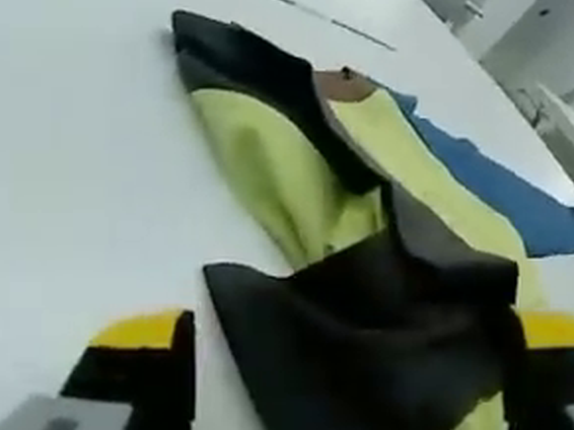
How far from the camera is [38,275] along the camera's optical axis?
0.112m

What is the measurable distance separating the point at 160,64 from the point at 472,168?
0.947ft

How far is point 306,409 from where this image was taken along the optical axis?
0.128 metres

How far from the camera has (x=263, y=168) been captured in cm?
17.8

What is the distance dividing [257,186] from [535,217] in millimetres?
341

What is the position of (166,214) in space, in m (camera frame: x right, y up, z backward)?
(-0.046, -0.001, -0.154)

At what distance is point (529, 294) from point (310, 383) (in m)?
0.188

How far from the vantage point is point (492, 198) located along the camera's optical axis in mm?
341

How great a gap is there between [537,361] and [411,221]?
0.313 ft

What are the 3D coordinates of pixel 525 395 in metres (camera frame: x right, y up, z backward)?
(0.050, -0.043, -0.075)

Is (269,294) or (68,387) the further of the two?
(269,294)

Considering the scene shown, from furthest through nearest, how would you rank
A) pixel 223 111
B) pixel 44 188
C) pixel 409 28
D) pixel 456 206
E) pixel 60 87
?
1. pixel 409 28
2. pixel 456 206
3. pixel 223 111
4. pixel 60 87
5. pixel 44 188

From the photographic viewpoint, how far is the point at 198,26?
0.209 metres

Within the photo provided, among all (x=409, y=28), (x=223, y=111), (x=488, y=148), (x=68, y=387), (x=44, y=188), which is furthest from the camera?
(x=409, y=28)

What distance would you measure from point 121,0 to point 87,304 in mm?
184

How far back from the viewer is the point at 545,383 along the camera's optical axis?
0.071 metres

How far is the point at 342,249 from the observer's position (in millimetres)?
155

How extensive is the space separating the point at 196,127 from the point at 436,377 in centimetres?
14.9

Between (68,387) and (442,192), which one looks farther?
(442,192)

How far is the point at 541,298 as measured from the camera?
0.251m

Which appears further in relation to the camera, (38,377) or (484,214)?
(484,214)

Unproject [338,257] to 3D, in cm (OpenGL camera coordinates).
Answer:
(1.9, -1.6, -15.4)

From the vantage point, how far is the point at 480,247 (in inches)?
9.66
